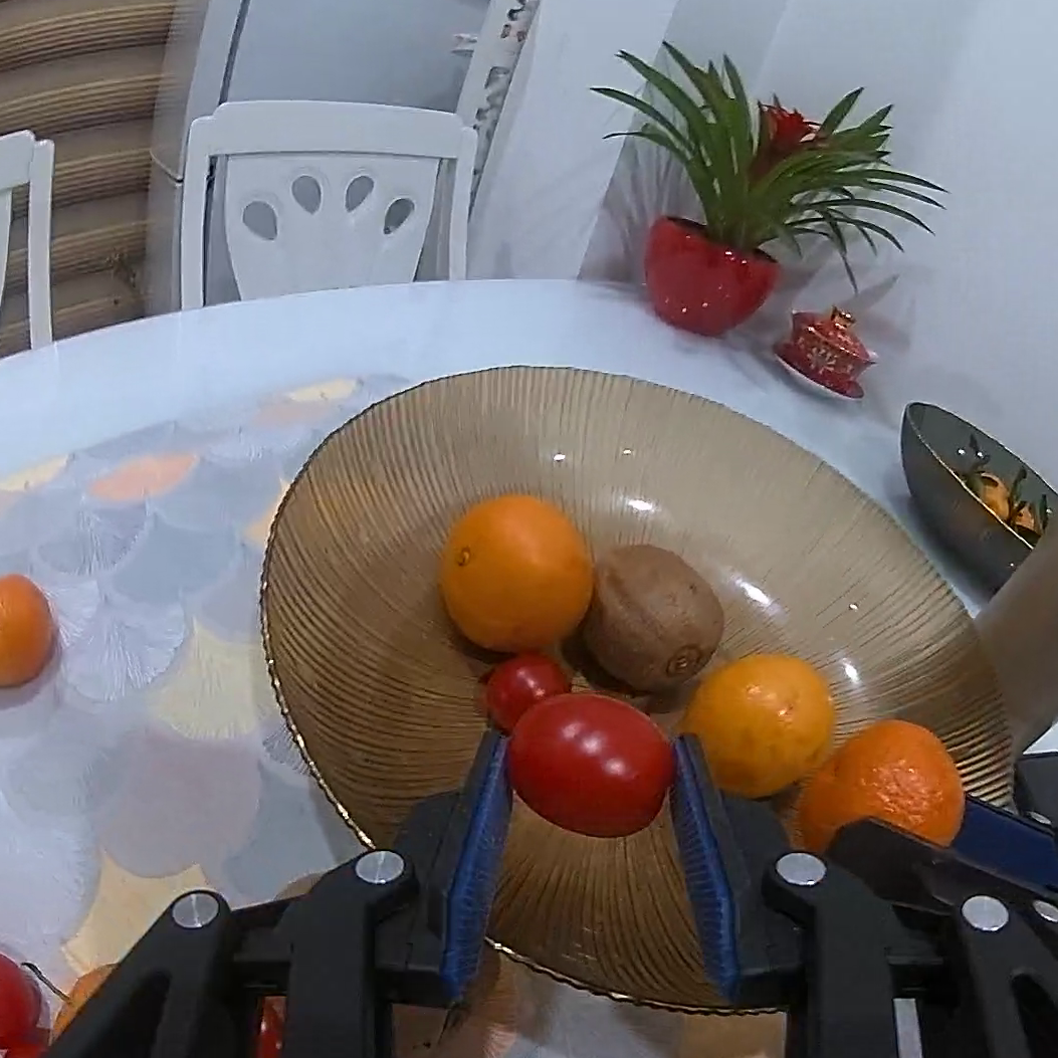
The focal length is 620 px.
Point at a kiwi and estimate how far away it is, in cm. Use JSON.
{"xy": [655, 623], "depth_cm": 22.3}
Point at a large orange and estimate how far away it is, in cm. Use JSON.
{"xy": [515, 565], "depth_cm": 20.8}
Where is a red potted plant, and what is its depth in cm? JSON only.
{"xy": [773, 174], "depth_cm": 49.3}
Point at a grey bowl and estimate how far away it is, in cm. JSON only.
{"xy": [945, 491], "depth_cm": 41.9}
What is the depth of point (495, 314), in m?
0.52
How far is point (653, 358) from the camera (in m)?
0.56
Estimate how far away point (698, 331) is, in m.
0.65
